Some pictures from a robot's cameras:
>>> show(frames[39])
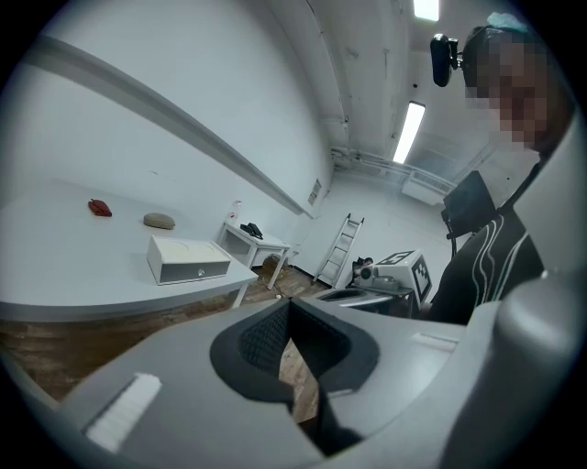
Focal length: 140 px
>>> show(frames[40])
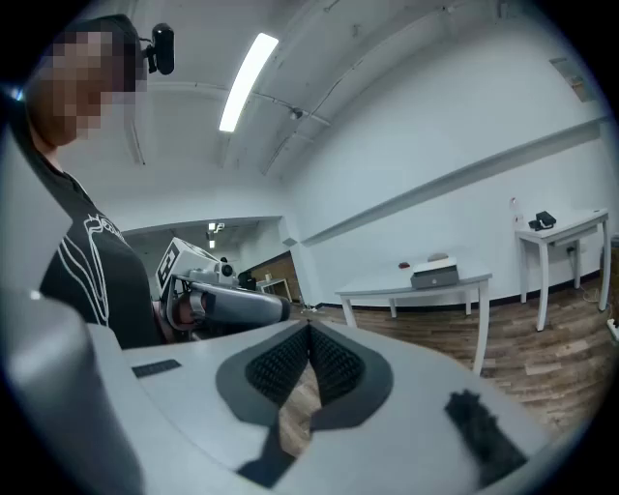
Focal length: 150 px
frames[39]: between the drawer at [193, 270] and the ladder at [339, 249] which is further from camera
the ladder
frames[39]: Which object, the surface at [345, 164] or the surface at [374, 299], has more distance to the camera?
the surface at [345, 164]
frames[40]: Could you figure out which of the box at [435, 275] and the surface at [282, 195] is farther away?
the surface at [282, 195]
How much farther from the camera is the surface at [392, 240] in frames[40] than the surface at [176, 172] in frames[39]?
2.5 feet
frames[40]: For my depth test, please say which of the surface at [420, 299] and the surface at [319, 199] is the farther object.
the surface at [319, 199]
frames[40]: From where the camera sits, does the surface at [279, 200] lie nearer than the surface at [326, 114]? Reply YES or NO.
NO
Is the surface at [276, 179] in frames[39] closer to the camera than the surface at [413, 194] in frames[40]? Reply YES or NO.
NO
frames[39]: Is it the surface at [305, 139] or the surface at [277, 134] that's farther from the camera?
the surface at [305, 139]
